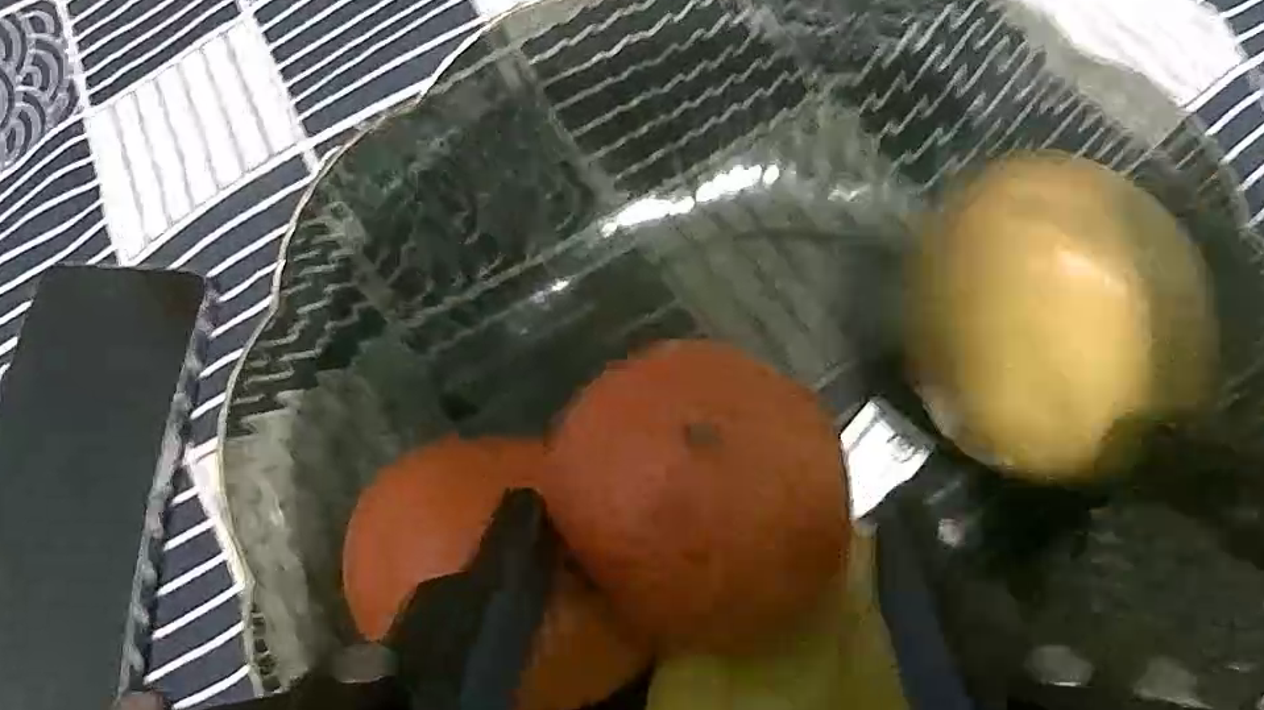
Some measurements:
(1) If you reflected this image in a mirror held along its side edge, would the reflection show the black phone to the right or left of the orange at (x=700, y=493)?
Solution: right
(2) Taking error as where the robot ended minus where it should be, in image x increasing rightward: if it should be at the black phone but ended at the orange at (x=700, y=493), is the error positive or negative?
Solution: positive
